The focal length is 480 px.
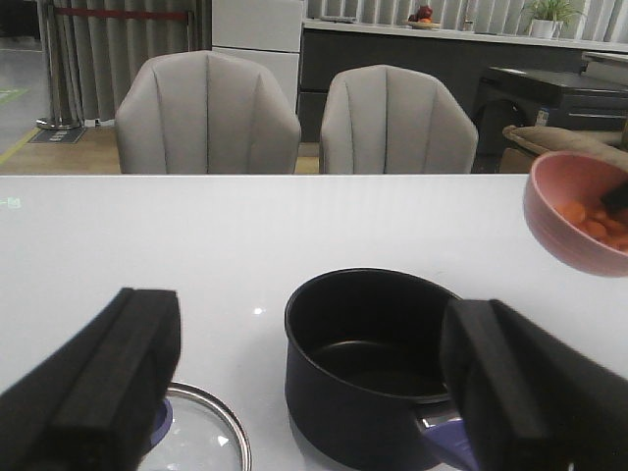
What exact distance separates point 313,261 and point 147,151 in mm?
765

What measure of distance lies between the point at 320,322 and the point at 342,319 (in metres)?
0.03

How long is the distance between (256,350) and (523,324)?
16.40 inches

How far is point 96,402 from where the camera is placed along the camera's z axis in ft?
0.23

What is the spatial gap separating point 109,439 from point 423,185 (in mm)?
931

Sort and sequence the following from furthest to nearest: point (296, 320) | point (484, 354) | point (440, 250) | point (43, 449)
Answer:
point (440, 250), point (296, 320), point (484, 354), point (43, 449)

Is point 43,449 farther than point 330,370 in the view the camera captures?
No

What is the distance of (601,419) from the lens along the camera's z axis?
0.222 feet

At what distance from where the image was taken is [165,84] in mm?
1276

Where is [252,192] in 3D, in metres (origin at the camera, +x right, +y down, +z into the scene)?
(-0.111, -0.037, 0.856)

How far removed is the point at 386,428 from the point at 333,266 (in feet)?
1.05

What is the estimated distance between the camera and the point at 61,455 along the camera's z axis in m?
0.07

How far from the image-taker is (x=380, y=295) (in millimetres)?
467

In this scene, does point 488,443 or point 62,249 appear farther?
point 62,249

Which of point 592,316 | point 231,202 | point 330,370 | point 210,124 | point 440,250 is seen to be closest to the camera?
point 330,370

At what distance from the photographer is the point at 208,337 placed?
1.613 feet

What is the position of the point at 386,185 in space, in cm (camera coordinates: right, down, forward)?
(14.0, -5.4, 94.4)

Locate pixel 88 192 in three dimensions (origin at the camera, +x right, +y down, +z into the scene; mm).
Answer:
(-370, -34, 792)

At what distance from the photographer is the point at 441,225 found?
797mm

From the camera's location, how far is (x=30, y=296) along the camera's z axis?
1.741ft

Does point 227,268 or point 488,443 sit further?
point 227,268

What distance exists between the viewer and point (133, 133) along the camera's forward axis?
1203mm
